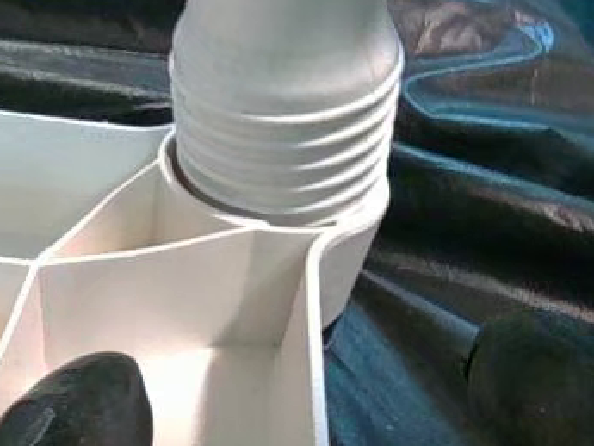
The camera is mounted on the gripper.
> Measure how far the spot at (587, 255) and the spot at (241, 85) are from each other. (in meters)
Straight line: 0.136 meters.
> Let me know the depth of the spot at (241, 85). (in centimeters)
Looks like 14.7 centimeters.
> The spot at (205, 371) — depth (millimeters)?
Its depth is about 170 millimeters.
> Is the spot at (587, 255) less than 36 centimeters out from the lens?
Yep
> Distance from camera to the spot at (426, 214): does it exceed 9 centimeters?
Yep
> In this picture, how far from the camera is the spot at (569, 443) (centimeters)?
Somewhere near 7.9 centimeters.
